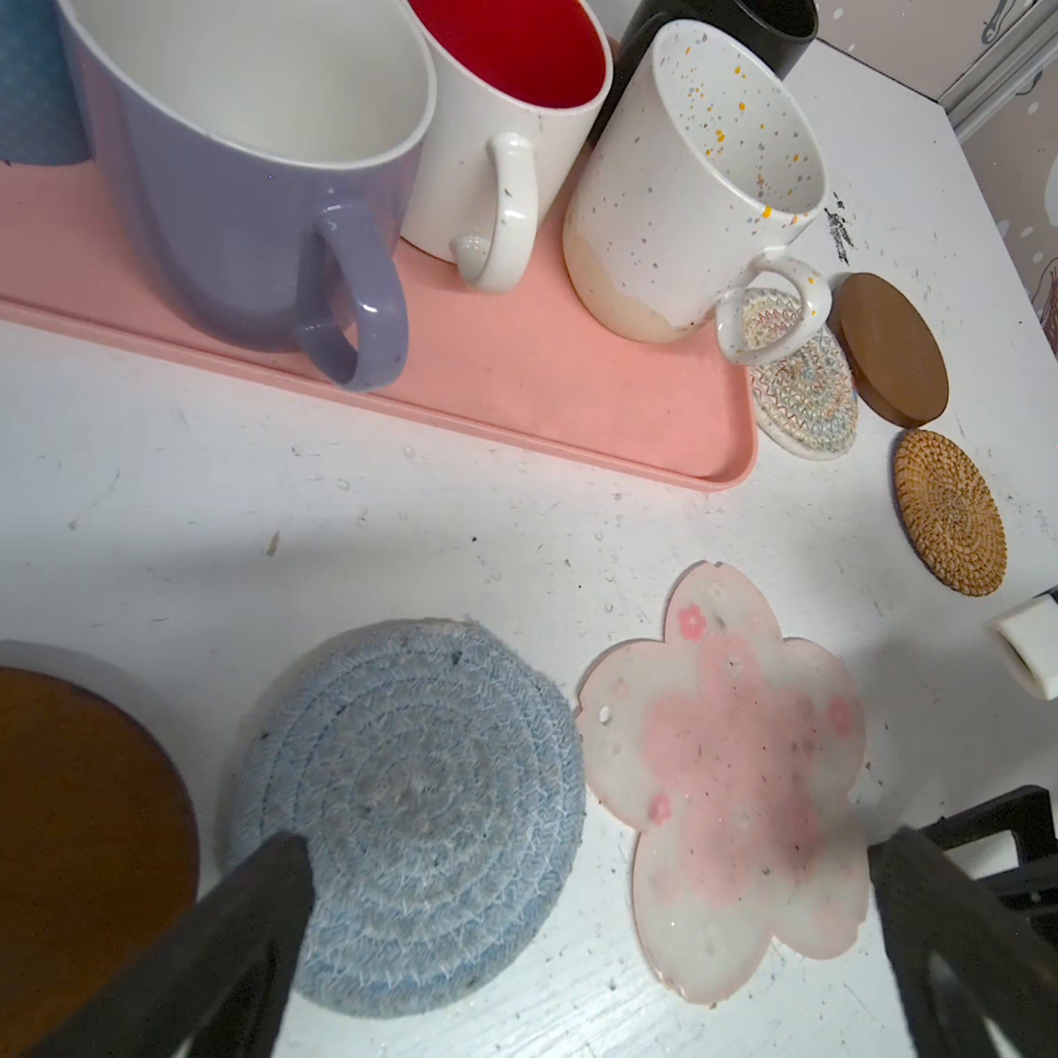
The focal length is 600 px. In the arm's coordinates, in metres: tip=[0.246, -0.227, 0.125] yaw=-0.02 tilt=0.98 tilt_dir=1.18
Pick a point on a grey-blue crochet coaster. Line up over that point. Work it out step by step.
Grey-blue crochet coaster: pixel (407, 805)
Going straight down, the gripper lands at: (415, 832)
Offset right in the picture ≈ -0.003 m
Offset up in the picture ≈ 0.007 m
Picture right, in the arm's axes = (cos(yaw), sin(yaw)) = (cos(-0.02), sin(-0.02)) = (1.000, -0.020)
Picture up, in the arm's axes = (-sin(yaw), cos(yaw)) = (0.020, 1.000)
Move = offset right · picture right + offset up · picture up = -0.003 · (1.000, -0.020) + 0.007 · (0.020, 1.000) = (-0.003, 0.007) m
Goal = tip + move = (0.246, -0.227) + (-0.003, 0.007) = (0.243, -0.220) m
Distance to move = √((-0.003)² + 0.007²) = 0.008 m
Lined up before the move (within 0.02 m)? 0.008 < 0.02, so yes
